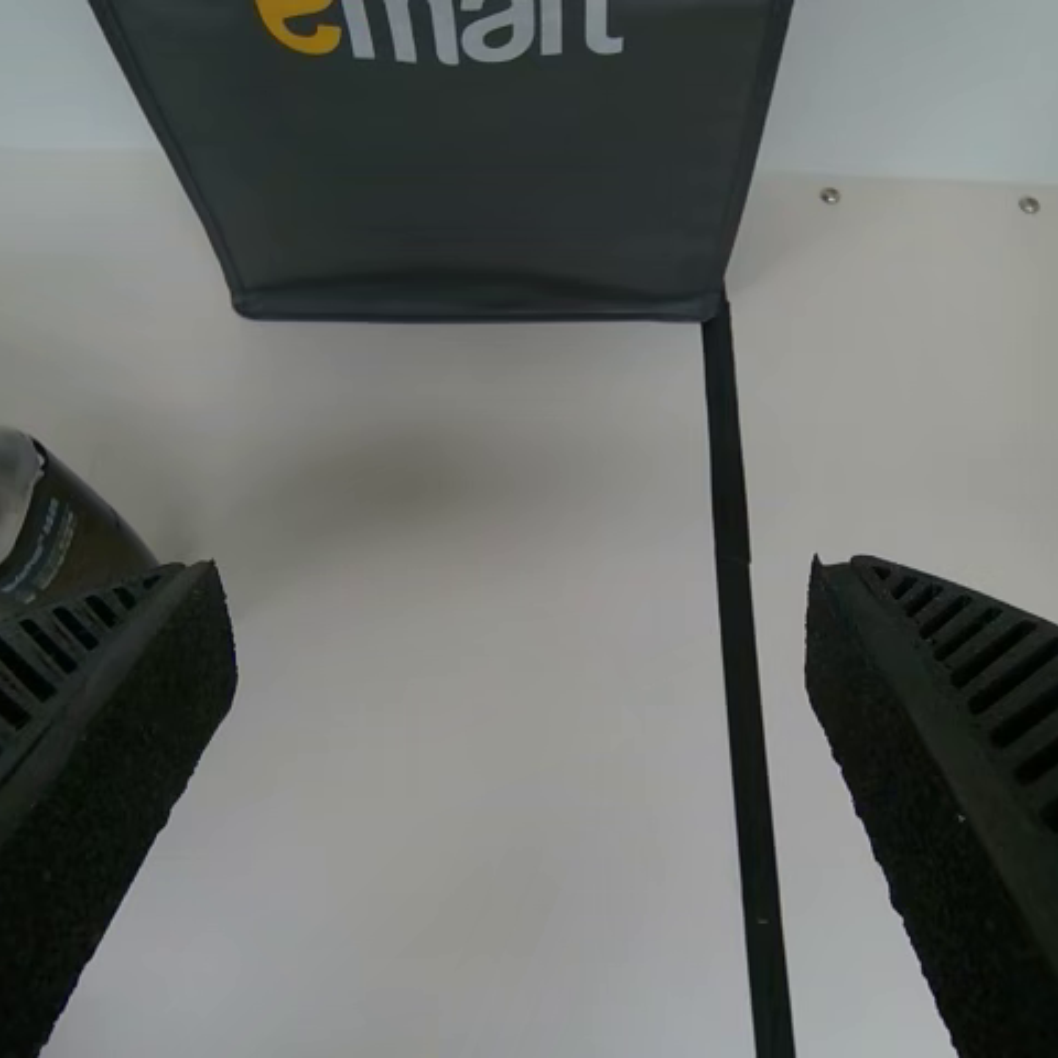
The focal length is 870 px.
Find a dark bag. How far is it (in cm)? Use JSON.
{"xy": [391, 159], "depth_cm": 41.5}
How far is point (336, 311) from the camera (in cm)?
51.9
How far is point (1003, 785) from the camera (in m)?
0.074
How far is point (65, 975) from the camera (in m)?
0.076
